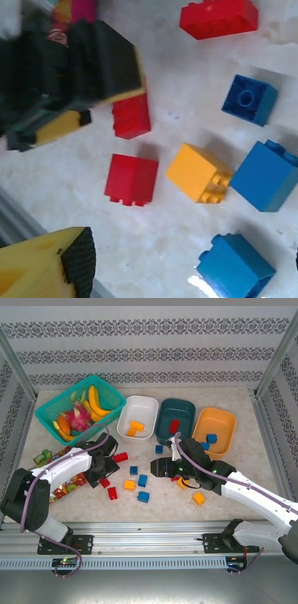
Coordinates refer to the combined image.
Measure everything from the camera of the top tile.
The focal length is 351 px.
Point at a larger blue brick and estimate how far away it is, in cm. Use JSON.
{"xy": [268, 174], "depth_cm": 23.7}
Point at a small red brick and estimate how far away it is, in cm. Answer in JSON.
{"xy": [130, 114], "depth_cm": 34.1}
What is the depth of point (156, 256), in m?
0.307
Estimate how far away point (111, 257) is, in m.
0.335
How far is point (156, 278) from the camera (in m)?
0.303
